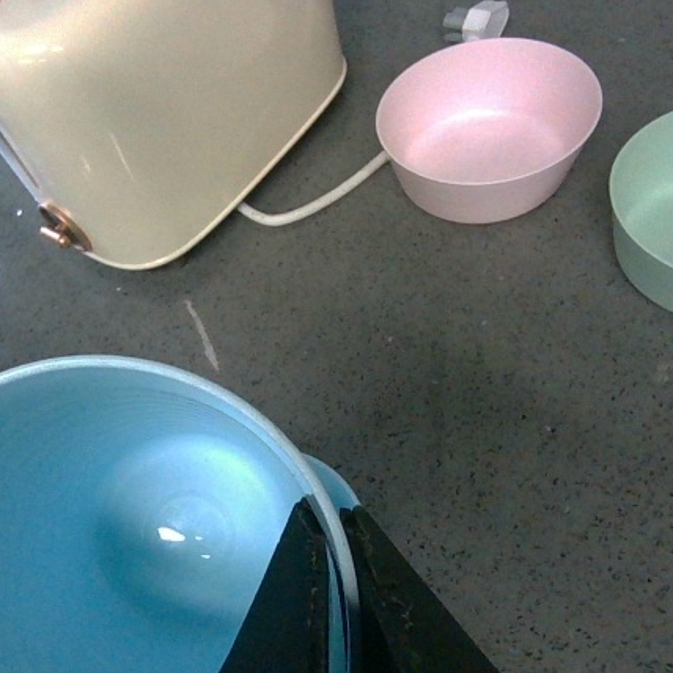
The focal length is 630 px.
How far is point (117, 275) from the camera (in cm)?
41.2
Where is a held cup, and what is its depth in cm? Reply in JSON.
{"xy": [52, 576], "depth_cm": 14.3}
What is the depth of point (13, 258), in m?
0.450
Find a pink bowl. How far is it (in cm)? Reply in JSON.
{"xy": [489, 126], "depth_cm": 38.0}
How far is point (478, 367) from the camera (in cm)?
31.6
